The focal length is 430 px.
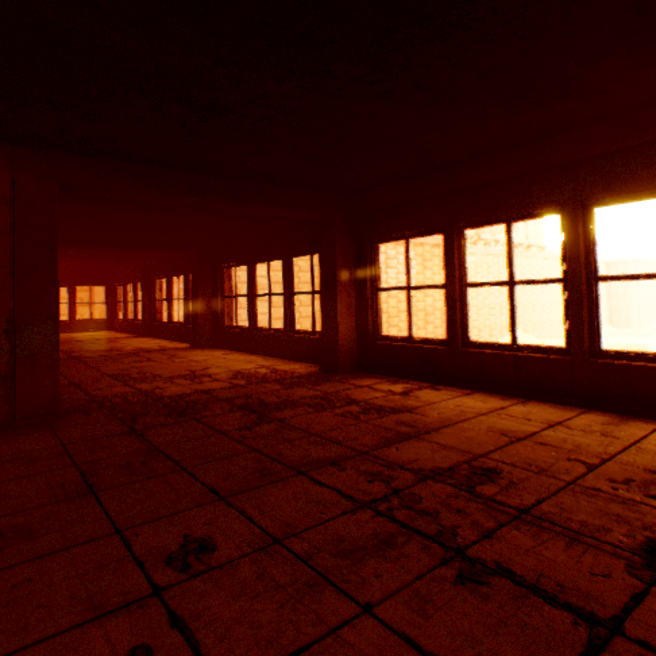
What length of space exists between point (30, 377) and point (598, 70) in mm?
5333

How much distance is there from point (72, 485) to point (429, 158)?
454cm

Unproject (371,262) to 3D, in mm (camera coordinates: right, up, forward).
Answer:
(646, 1017, 6584)

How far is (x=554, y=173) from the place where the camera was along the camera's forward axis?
453cm

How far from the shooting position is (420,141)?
4258 millimetres

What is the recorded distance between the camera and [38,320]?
155 inches

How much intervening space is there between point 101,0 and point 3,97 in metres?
1.52

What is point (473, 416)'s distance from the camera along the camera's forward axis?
4.14 meters

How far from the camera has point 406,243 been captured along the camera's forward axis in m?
6.09

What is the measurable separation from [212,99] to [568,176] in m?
3.55

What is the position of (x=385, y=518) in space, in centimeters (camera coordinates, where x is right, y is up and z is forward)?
(27, -93, 228)

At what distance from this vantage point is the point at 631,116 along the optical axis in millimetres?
3899

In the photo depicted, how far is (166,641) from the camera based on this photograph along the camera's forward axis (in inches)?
57.7

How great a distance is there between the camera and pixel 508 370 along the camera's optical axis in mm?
5095

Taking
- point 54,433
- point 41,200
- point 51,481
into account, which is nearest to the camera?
point 51,481

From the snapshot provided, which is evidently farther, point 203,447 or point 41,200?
point 41,200

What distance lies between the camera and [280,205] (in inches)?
225

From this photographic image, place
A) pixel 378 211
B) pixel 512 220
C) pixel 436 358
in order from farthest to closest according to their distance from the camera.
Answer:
pixel 378 211 → pixel 436 358 → pixel 512 220

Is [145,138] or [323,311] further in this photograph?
[323,311]

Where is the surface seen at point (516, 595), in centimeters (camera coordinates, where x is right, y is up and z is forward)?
(67, -96, 174)

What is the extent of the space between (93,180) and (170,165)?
827 millimetres

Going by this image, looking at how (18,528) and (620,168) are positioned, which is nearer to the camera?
(18,528)

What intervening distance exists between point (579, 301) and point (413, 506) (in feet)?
10.3
